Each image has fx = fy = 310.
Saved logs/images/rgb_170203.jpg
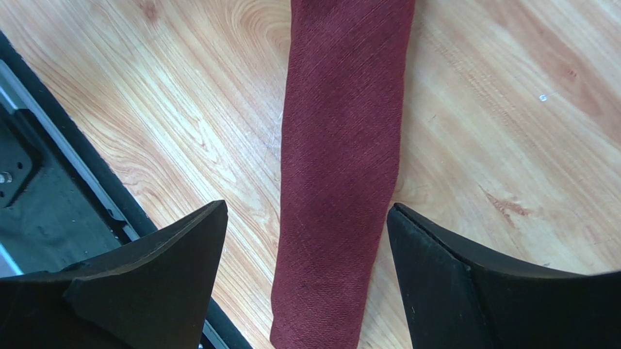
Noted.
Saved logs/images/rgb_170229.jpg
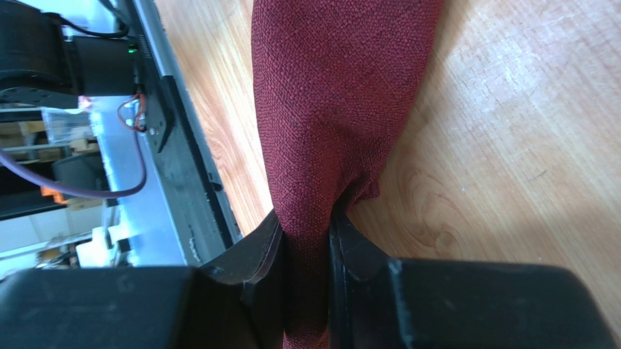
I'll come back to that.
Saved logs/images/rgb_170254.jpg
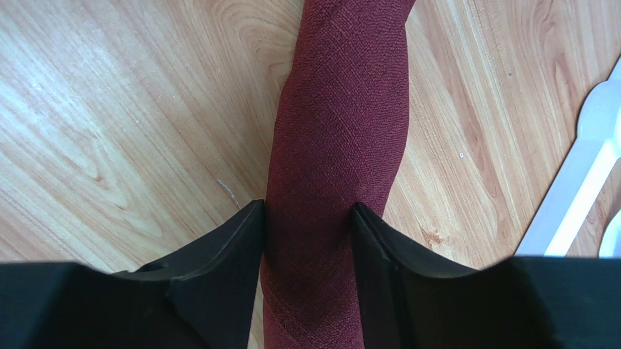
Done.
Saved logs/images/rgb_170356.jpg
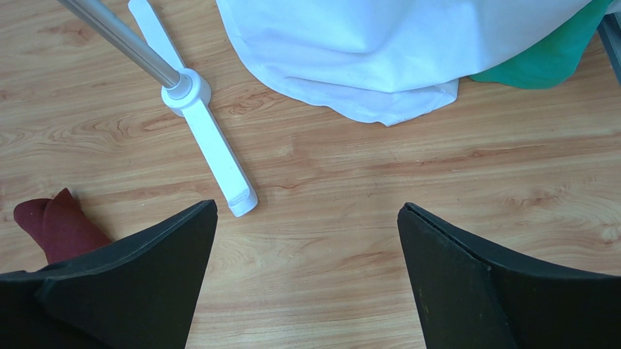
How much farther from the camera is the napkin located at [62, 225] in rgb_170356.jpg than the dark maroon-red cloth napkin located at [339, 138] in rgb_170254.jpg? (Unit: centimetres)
25.8 centimeters
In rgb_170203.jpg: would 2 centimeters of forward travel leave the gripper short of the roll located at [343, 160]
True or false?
true
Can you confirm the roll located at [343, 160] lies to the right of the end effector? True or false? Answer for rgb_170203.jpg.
true
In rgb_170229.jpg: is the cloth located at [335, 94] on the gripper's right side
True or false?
true
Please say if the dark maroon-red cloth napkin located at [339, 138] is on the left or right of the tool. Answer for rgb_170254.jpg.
right
